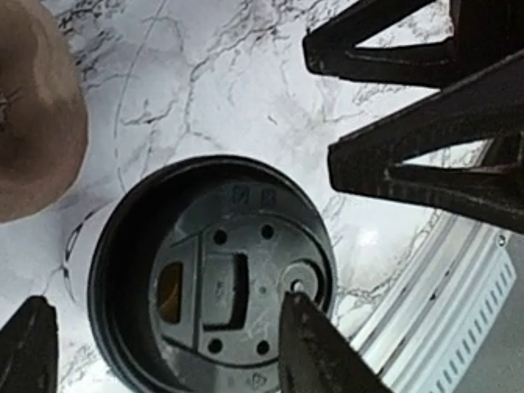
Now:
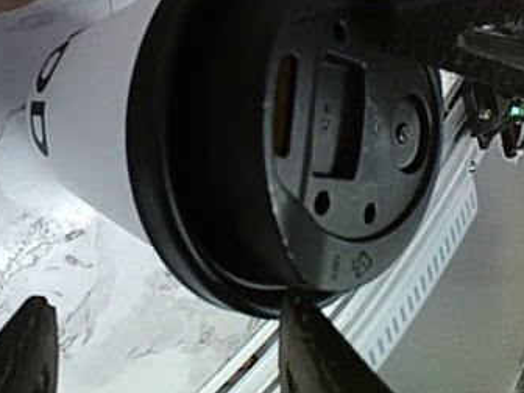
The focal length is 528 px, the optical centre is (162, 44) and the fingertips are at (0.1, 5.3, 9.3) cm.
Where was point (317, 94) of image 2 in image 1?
[203, 280]
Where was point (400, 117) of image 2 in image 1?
[291, 277]
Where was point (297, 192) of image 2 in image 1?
[190, 343]
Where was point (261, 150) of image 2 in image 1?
[150, 326]
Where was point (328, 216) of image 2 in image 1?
[221, 353]
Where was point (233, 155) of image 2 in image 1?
[142, 326]
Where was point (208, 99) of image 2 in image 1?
[127, 294]
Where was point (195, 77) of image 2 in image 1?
[121, 280]
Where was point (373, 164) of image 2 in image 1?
[261, 315]
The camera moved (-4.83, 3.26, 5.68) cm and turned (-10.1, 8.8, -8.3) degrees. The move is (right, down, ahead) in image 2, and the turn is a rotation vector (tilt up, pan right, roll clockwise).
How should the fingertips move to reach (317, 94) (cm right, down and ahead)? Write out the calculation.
In image 1: (203, 280)
Lens distortion: large, but it mostly cancels out here
Corrected for the turn = (203, 280) rotated by (10.1, -8.8, 8.3) degrees = (96, 174)
Shift in x = 96 − 317 = -221 px
Pixels from centre = 96 − 162 = -66 px
Depth = (focal length × move right − pixels from centre × move ahead) / shift = (528 × (-4.83) − (-66) × 5.68) / (-221) = (-2550.24 − (-374.88)) / (-221) = -2175.36 / (-221) = 9.8 cm
Right of the camera = (x − centre x) × depth / focal length = (317 − 162) × 9.8 / 528 = 2.9 cm
Down from the camera = (y − centre y) × depth / focal length = (94 − 44) × 9.8 / 528 = 0.9 cm
From the fingertips = (right, down, depth) − fingertips = (2.9, 0.9, 9.8) − (0.1, 5.3, 9.3) = (2.8, -4.4, 0.5) cm
Between the fingers? no
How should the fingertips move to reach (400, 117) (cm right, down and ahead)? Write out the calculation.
In image 1: (291, 277)
Lens distortion: large, but it mostly cancels out here
Corrected for the turn = (291, 277) rotated by (10.1, -8.8, 8.3) degrees = (177, 179)
Shift in x = 177 − 400 = -223 px
Pixels from centre = 177 − 162 = 15 px
Depth = (focal length × move right − pixels from centre × move ahead) / shift = (528 × (-4.83) − 15 × 5.68) / (-223) = (-2550.24 − 85.2) / (-223) = -2635.44 / (-223) = 11.8 cm
Right of the camera ≈ 5.7 cm
Down from the camera ≈ 1.8 cm
From the fingertips = (right, down, depth) − fingertips = (5.7, 1.8, 11.8) − (0.1, 5.3, 9.3) = (5.6, -3.5, 2.5) cm
Between the fingers? no
